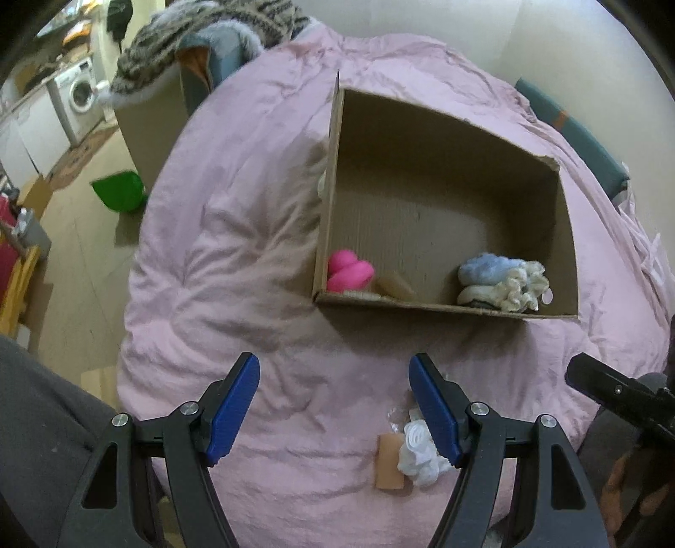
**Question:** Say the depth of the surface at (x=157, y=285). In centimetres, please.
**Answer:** Approx. 24.2 cm.

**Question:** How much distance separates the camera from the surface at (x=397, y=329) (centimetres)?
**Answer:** Approx. 24.0 cm.

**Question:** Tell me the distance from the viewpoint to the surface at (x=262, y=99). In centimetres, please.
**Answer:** Approx. 36.3 cm.

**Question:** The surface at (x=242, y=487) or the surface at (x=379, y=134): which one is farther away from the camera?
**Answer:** The surface at (x=379, y=134).

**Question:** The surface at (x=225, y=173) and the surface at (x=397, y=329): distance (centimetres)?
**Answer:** Approx. 27.9 cm.

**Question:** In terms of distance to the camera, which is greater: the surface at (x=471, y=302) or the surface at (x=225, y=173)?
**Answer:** The surface at (x=225, y=173).

